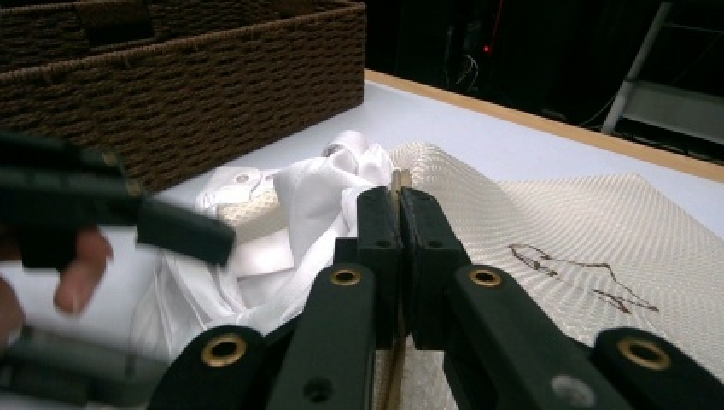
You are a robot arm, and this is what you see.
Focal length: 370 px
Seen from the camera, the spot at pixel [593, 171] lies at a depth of 36.6 cm.
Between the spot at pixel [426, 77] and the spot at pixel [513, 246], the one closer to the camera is the spot at pixel [513, 246].
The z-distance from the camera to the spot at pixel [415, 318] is 8.0 cm.
